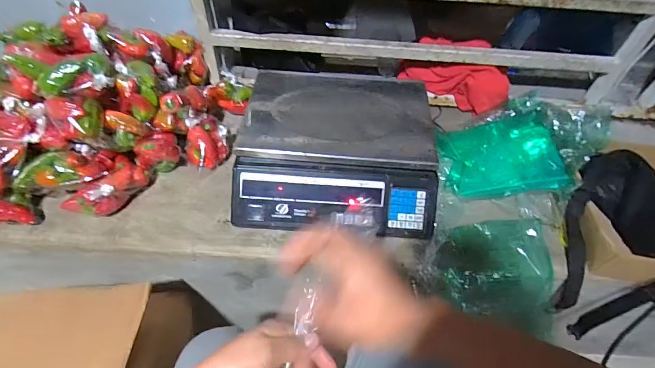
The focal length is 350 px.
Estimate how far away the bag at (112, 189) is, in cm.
59.8
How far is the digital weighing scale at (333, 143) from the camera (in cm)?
63.1
